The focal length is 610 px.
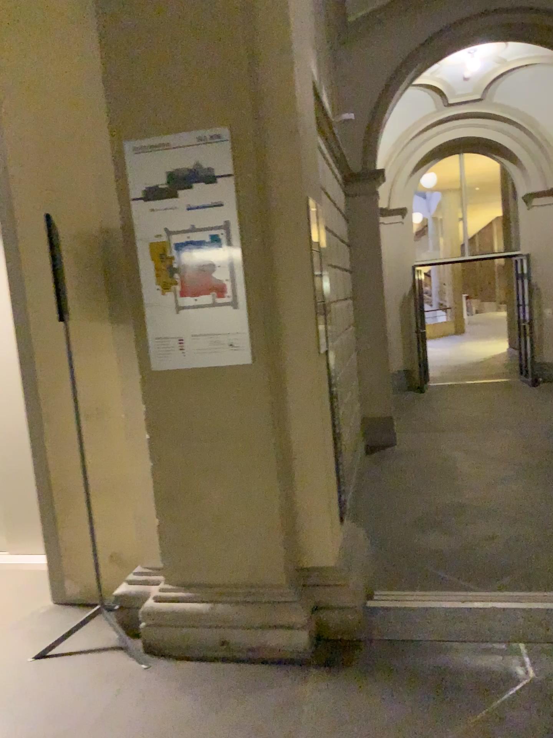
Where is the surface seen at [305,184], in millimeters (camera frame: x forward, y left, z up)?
(2529, -124, 729)

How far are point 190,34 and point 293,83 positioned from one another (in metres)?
0.44

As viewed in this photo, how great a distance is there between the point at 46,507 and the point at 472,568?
258 cm

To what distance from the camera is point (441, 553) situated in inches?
163

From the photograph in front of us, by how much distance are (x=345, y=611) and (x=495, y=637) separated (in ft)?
1.98

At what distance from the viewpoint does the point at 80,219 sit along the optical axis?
2.74 m

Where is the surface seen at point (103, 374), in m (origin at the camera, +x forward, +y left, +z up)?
(2.90, 0.81, -0.07)

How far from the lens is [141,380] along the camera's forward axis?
2.54m

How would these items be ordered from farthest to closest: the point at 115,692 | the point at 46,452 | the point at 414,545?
the point at 414,545, the point at 46,452, the point at 115,692

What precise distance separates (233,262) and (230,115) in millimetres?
549

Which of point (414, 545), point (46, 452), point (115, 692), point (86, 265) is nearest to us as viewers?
point (115, 692)

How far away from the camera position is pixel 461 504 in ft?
16.2

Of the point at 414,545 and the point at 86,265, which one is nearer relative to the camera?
the point at 86,265

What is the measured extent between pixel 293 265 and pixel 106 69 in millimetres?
1071

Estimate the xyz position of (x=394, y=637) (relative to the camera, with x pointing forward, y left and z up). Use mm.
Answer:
(2512, -490, -1134)

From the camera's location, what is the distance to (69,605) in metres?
3.06

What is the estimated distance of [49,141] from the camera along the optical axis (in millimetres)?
2824

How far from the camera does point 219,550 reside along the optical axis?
101 inches

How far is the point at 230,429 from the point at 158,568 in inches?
30.0

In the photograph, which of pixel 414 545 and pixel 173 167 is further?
pixel 414 545

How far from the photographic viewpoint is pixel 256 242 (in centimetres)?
244

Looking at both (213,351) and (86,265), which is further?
(86,265)

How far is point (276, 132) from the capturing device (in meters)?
2.44
